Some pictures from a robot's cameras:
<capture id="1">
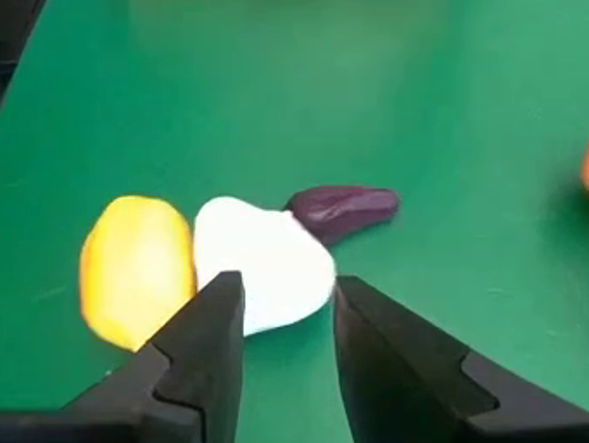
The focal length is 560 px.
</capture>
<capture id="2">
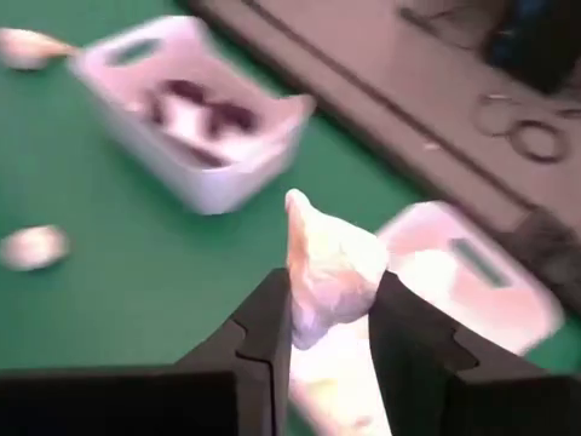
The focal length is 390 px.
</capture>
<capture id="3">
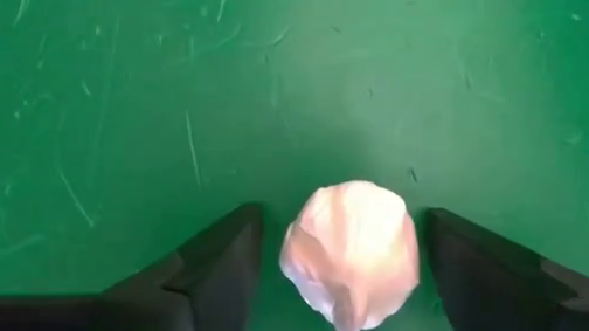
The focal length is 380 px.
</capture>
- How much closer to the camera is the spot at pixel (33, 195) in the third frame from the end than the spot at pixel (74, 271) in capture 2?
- 5.2 cm.
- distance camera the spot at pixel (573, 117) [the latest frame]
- 10.2 cm.
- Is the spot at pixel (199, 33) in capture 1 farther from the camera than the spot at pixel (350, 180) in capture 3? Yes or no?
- Yes.
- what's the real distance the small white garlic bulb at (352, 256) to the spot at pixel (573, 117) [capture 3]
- 7.6 cm.
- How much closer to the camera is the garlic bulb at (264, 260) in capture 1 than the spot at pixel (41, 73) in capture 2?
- 24.7 cm.
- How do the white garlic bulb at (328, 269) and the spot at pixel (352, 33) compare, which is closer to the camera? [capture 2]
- The white garlic bulb at (328, 269).
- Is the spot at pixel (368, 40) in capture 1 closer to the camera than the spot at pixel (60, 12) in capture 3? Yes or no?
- No.
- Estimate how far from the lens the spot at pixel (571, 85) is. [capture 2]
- 208.1 cm.
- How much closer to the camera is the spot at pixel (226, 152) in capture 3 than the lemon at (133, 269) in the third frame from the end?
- 10.2 cm.
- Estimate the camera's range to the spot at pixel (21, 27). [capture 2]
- 49.8 cm.
